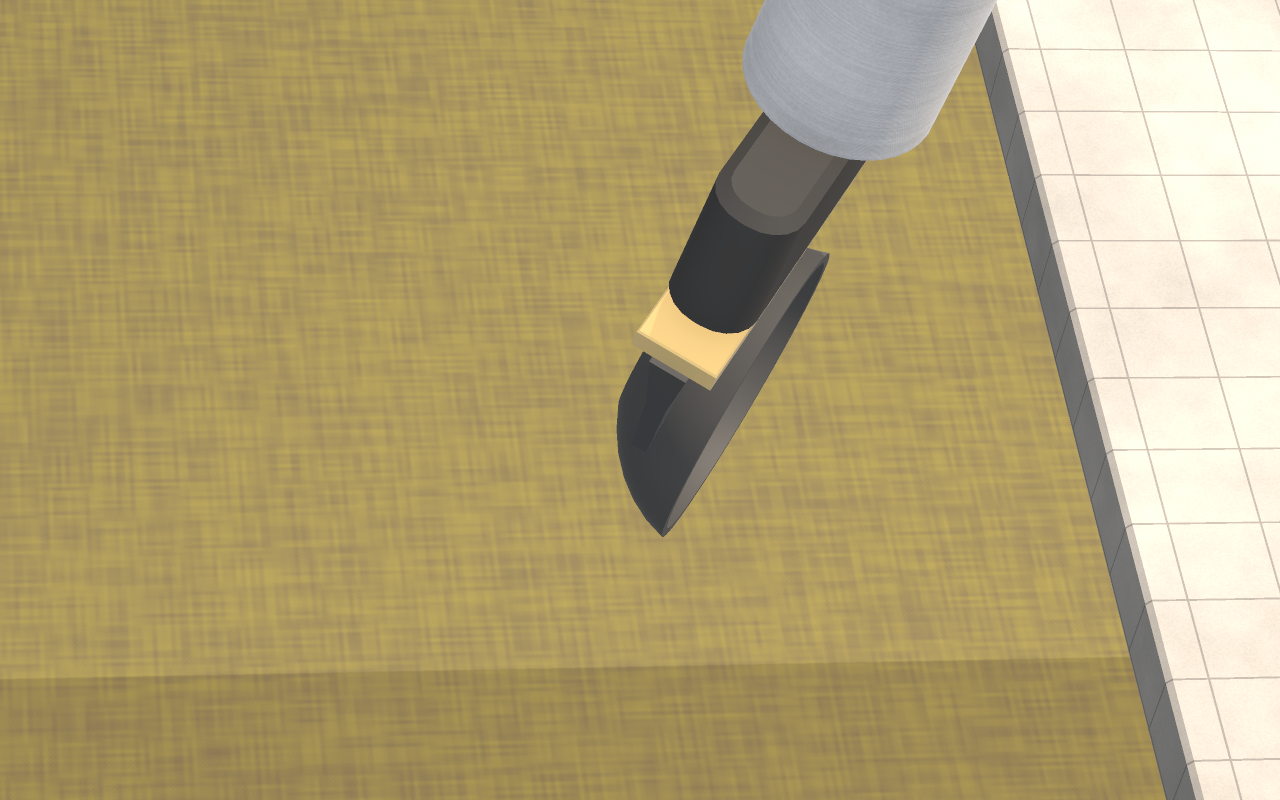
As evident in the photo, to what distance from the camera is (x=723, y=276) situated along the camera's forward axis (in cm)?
102.0

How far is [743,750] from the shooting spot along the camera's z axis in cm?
243.8

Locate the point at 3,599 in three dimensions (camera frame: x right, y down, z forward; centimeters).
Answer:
(-38.1, 12.0, 244.1)

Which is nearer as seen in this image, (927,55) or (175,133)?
(927,55)

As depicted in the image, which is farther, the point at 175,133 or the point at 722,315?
the point at 175,133

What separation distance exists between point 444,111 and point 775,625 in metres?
0.48

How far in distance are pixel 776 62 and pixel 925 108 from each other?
0.04 meters

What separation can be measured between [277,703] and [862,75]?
1.47 m

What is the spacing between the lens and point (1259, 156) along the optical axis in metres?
1.52

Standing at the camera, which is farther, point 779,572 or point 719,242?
point 779,572

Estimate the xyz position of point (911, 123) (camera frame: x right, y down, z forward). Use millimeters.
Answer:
(68, -69, 1018)

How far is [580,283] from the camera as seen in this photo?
2.67m

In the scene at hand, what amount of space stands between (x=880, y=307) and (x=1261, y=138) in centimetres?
116.7

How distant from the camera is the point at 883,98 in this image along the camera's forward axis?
1.00 m

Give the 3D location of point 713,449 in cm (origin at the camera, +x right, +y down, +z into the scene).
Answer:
(2.1, 1.4, 116.3)

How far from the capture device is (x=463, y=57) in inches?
110.32

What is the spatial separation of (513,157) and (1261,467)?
1.37 metres

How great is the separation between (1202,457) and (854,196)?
135.2 cm

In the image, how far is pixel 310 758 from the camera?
2.39 metres

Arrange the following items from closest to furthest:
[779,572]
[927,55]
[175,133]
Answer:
[927,55]
[779,572]
[175,133]

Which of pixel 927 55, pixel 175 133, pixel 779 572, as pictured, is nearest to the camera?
pixel 927 55

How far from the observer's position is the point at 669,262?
2698mm

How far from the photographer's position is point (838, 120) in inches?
39.85
